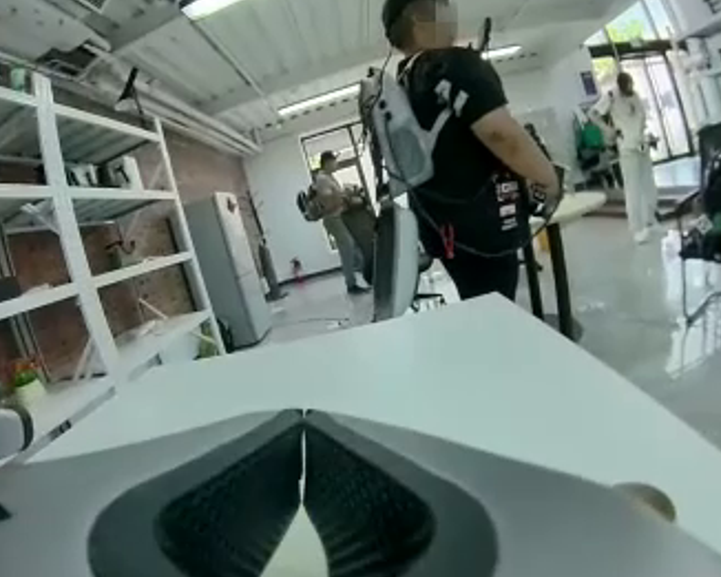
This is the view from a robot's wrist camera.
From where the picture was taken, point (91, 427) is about 45.0 cm away.
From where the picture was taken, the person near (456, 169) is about 96.0 cm away.
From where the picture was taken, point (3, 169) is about 115.8 cm away.
